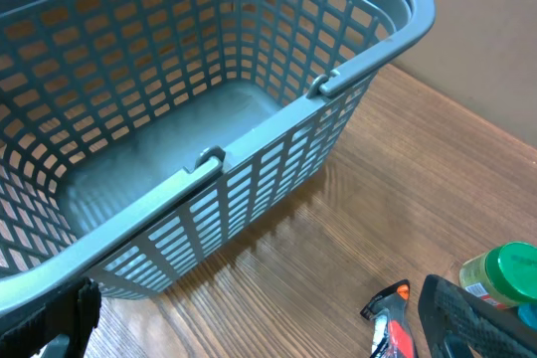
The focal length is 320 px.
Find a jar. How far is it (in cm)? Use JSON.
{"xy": [509, 276], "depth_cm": 35.6}
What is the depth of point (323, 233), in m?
0.467
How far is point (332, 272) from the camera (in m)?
0.439
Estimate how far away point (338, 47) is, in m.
0.385
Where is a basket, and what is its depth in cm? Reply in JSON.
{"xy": [144, 114], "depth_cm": 49.1}
